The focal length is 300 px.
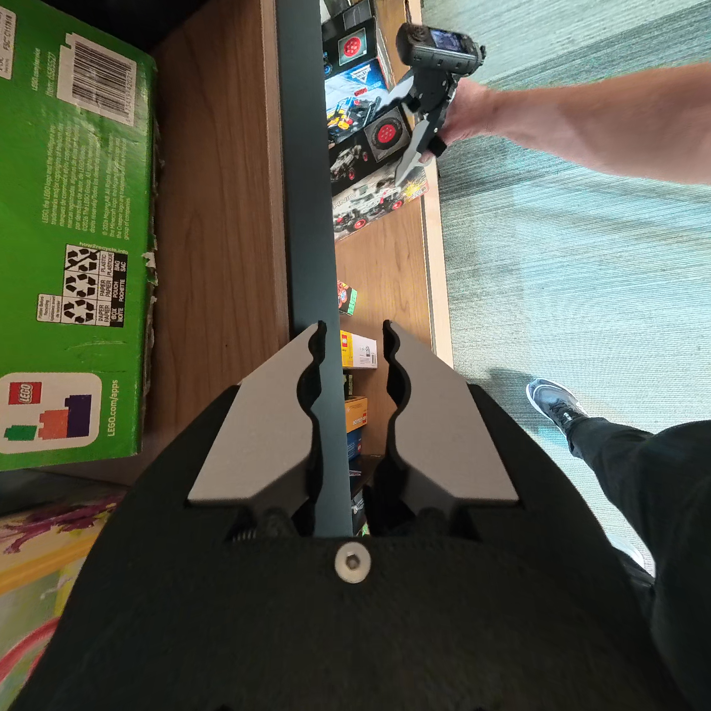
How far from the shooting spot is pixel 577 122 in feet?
1.209

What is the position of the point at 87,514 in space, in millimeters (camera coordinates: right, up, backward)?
(-112, -67, -125)

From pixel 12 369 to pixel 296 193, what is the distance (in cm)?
13.9

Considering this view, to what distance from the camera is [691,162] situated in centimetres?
30.8

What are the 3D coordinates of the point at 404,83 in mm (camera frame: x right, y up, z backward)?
(81, 445, -488)

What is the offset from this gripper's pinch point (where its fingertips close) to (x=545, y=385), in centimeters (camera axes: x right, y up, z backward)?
(67.6, -12.1, -90.9)

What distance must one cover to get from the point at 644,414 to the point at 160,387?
1.368 metres

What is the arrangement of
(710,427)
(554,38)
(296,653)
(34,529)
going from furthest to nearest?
(554,38) → (710,427) → (34,529) → (296,653)

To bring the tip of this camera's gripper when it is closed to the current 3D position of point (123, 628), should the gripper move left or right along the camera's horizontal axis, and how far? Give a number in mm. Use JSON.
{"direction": "left", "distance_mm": 33}

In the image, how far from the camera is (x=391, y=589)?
1.81 inches

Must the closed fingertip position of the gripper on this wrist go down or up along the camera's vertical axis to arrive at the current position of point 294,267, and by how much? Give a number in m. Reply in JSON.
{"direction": "up", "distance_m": 0.028}

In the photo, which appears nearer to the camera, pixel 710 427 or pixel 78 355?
pixel 78 355

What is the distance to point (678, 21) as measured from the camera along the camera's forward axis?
1.013 m

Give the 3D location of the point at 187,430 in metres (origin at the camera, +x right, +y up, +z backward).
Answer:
(-0.044, -0.020, -0.078)

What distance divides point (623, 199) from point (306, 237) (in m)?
1.396

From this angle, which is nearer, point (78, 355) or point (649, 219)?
point (78, 355)

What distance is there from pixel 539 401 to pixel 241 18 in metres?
1.201

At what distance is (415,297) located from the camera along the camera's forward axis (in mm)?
629

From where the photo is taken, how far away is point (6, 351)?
0.366ft

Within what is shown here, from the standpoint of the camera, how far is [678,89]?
0.298 m

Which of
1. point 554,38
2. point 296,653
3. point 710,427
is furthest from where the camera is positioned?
point 554,38

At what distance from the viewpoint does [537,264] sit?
44.58 inches

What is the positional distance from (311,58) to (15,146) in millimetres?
157

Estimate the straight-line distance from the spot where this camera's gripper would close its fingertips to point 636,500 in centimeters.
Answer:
49.0

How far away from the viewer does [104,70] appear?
0.443 feet

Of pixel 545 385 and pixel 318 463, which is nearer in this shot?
pixel 318 463

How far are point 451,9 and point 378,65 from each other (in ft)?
4.478
